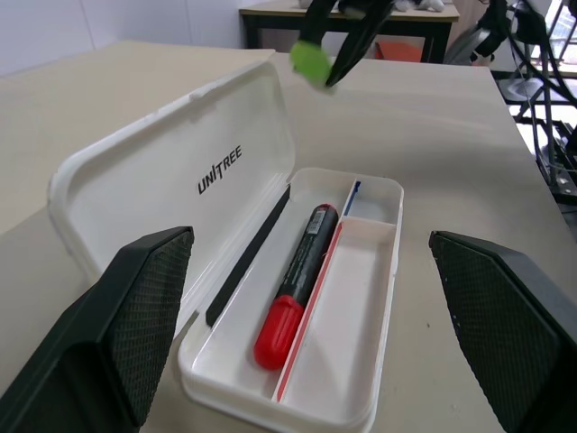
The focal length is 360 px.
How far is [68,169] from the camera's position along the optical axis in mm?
124

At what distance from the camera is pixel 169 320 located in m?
0.083

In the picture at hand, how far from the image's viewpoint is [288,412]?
0.444 ft

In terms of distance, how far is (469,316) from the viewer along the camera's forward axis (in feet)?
0.262

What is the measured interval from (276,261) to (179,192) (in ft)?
0.246

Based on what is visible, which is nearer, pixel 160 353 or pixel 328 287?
pixel 160 353

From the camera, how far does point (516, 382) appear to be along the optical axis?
6.5 cm

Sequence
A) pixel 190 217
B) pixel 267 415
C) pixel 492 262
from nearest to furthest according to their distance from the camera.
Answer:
pixel 492 262 → pixel 267 415 → pixel 190 217

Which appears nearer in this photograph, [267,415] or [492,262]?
[492,262]

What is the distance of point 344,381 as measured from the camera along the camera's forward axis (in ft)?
0.511

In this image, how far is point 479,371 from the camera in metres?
0.077

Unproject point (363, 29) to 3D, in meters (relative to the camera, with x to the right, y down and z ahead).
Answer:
(0.052, -0.130, 0.242)

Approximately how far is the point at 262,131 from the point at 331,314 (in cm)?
13.9

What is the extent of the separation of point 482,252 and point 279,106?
22.3 centimetres

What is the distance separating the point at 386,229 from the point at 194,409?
149mm

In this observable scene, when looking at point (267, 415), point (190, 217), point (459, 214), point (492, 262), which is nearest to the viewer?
point (492, 262)

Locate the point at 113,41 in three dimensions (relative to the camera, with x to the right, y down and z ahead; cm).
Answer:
(-37.8, -38.3, 75.6)

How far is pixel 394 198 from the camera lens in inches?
10.66

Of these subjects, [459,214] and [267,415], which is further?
[459,214]

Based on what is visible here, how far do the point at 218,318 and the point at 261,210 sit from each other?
0.286ft

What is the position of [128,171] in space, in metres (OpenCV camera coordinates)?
(-0.068, -0.020, 0.150)

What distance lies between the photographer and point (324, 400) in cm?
15.0

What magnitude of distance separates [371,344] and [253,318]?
0.200 feet
